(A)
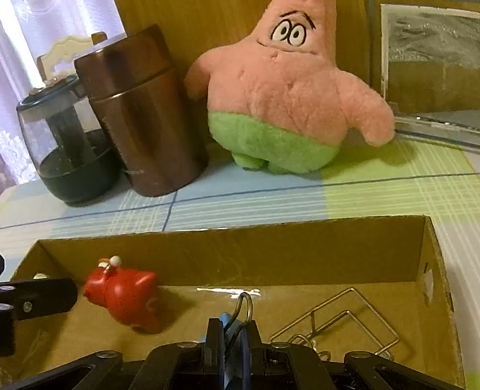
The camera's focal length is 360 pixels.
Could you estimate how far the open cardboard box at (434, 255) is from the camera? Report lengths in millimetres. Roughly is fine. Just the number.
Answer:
191
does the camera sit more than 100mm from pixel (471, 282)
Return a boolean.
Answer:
true
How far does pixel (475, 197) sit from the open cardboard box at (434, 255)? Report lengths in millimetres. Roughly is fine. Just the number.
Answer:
164
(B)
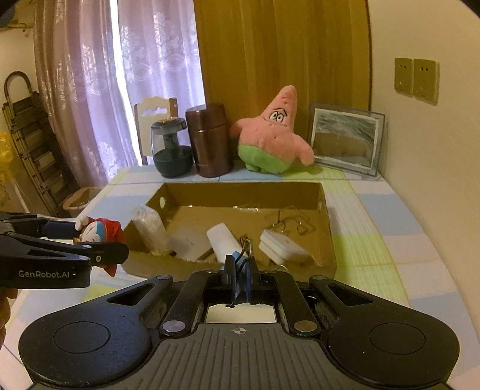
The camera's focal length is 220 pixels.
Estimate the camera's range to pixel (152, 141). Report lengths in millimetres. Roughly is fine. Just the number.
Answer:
586
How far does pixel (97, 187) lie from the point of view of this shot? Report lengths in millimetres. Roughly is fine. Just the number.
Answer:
1790
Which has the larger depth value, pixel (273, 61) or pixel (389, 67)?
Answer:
pixel (273, 61)
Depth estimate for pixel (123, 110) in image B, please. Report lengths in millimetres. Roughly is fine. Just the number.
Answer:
1379
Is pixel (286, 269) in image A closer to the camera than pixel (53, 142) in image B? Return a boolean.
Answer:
true
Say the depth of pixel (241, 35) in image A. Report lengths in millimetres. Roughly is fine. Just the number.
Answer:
423
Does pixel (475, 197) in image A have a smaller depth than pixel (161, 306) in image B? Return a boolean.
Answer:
false
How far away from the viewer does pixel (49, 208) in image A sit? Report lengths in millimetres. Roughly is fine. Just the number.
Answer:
482
